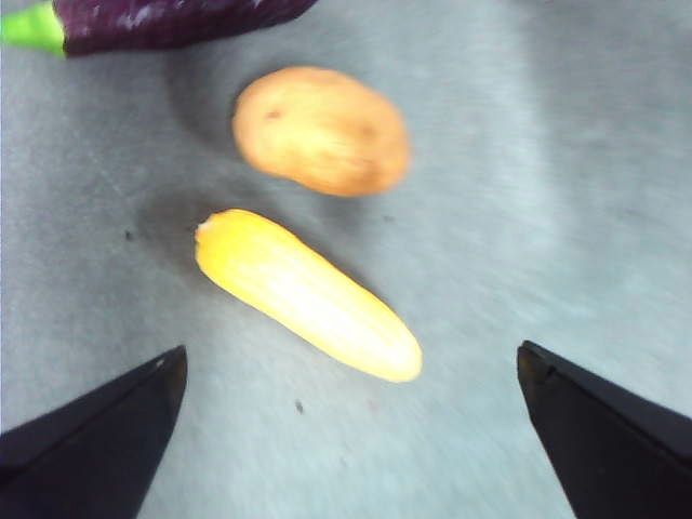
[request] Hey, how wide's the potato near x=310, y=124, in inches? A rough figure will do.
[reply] roughly 2 in
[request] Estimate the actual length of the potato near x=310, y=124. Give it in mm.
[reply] roughly 93 mm
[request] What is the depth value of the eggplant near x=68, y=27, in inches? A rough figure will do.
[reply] roughly 9 in
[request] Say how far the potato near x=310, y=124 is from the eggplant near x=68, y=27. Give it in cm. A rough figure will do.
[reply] roughly 12 cm
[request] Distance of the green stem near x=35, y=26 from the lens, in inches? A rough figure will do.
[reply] roughly 9 in
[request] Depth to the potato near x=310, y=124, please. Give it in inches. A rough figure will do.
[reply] roughly 9 in
